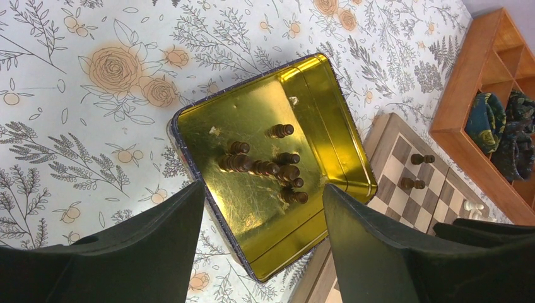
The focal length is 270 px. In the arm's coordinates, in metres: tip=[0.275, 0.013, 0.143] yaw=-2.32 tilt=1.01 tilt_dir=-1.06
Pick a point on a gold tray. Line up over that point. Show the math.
Gold tray: pixel (328, 126)
Spot straight below the gripper: (206, 180)
Gap right in the picture ≈ 0.133 m
Gap up in the picture ≈ 0.061 m
Picture right, in the arm's axes = (cos(yaw), sin(yaw)) = (cos(-2.32), sin(-2.32)) = (-0.681, -0.732)
Picture up, in the arm's axes = (-sin(yaw), cos(yaw)) = (0.732, -0.681)
Move = gap right * picture right + gap up * picture up = 0.133 * (-0.681, -0.732) + 0.061 * (0.732, -0.681) = (-0.046, -0.139) m
Target = tip + move = (0.275, 0.013) + (-0.046, -0.139) = (0.229, -0.126) m
Length of the move = sqrt((-0.046)^2 + (-0.139)^2) = 0.146 m
Lined up already (within 0.02 m)? 0.146 >= 0.02, so no
